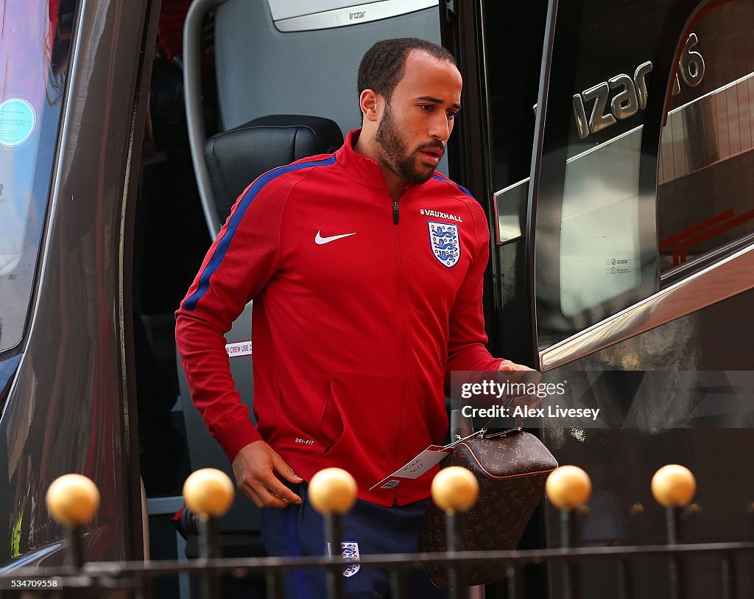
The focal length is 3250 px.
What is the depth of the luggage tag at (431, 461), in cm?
509.0
